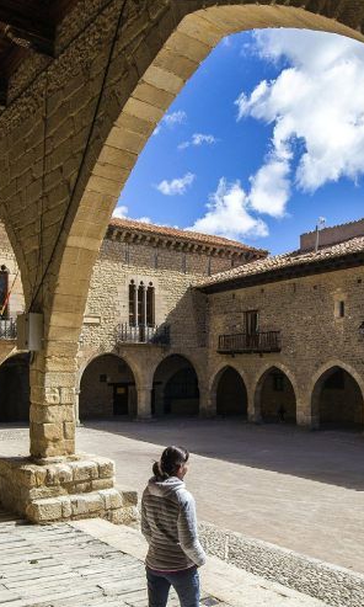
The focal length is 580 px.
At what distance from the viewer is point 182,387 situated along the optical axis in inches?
1112

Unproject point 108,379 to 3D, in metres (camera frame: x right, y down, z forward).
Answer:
(-3.28, 3.43, 26.17)

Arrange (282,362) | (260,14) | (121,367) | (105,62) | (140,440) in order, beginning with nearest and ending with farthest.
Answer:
(260,14)
(105,62)
(140,440)
(282,362)
(121,367)

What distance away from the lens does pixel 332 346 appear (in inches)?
781

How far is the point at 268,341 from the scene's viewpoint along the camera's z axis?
2258 cm

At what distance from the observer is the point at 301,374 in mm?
21085

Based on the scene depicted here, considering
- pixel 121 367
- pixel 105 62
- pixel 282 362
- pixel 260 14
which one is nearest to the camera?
pixel 260 14

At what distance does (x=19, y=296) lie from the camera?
862 inches

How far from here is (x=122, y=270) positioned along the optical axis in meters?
24.9

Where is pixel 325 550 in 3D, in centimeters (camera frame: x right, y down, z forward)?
(178, 307, 727)

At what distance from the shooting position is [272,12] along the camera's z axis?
3.50 meters

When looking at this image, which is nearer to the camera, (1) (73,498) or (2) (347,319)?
(1) (73,498)

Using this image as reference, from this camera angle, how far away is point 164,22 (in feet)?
14.4

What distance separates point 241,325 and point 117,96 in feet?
65.5

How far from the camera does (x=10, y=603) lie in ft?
11.9

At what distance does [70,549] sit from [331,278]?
16.8 metres

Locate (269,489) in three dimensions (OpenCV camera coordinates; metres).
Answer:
(1.66, 3.52, 11.09)

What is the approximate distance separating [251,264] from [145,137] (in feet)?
70.5

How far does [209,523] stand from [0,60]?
666cm

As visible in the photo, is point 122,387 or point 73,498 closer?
point 73,498

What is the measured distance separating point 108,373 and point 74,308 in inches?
810

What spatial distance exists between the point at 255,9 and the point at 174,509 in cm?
291

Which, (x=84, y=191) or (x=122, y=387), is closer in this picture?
(x=84, y=191)
